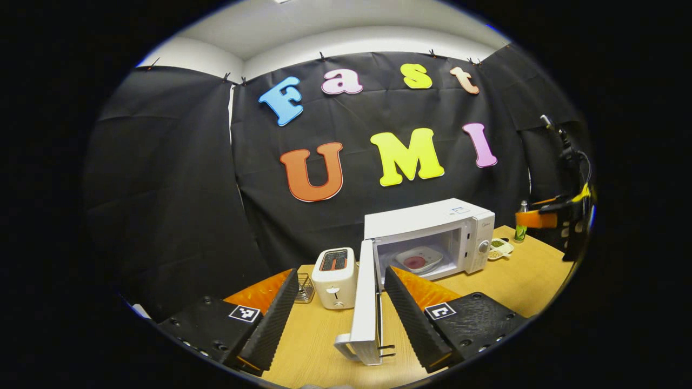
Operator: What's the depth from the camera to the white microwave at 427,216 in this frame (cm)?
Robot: Its depth is about 50.3cm.
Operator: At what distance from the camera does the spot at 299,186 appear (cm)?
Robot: I'd estimate 81.6cm.
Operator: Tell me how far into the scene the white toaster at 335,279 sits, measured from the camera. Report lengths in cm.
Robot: 40.6cm from the camera.
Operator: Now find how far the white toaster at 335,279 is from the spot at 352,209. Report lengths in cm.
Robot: ~44.9cm
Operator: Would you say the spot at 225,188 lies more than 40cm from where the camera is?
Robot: yep
